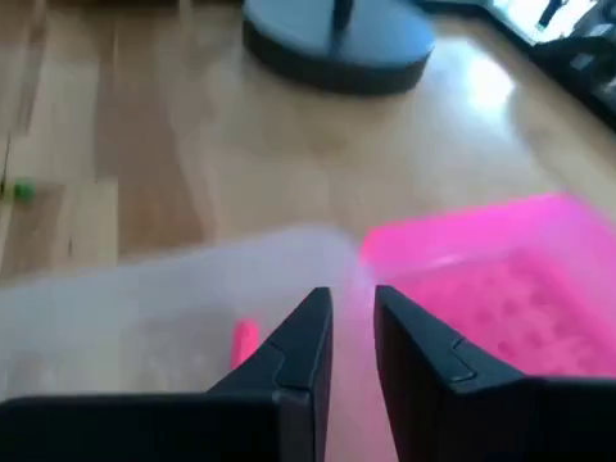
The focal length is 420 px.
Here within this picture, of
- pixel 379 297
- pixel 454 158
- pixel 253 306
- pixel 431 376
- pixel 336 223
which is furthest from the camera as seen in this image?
pixel 454 158

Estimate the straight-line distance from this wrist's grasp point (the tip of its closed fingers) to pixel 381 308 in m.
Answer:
0.020

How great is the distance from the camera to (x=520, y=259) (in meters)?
0.209

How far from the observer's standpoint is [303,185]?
23.1 cm

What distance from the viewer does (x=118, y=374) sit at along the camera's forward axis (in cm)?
14.8

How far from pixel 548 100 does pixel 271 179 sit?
27.2 centimetres

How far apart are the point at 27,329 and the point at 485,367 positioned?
159 mm

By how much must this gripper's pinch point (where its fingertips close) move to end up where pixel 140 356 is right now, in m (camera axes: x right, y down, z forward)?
(-0.072, 0.027, 0.044)

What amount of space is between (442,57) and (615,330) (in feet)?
0.902

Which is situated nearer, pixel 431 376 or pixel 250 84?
pixel 431 376

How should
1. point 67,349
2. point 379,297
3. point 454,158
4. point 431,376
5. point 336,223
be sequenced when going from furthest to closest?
point 454,158
point 336,223
point 67,349
point 379,297
point 431,376

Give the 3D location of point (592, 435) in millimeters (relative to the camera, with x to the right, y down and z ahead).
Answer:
(24, 18, 35)

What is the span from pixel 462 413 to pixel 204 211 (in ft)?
0.561

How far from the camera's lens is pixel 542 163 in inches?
11.36

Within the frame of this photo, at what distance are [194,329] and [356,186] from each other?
0.399 feet

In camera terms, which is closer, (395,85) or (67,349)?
(67,349)

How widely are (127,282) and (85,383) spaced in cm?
4.3

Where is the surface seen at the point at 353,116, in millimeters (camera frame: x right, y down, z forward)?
(31, -79, 286)

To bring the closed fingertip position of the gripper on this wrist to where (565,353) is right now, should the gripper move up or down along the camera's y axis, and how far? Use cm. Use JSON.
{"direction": "down", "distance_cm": 3.5}

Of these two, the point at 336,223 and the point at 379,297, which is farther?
the point at 336,223

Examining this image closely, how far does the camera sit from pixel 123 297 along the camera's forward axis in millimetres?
168

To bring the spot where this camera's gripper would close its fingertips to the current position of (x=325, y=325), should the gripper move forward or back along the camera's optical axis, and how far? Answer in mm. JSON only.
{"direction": "back", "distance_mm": 28}

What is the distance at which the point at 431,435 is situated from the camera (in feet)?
0.212

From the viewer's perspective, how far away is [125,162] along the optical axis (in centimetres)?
21.8

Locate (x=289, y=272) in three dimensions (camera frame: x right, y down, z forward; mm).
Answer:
(-8, 19, 189)

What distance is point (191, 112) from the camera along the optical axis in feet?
0.843

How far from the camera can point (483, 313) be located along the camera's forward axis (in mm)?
189
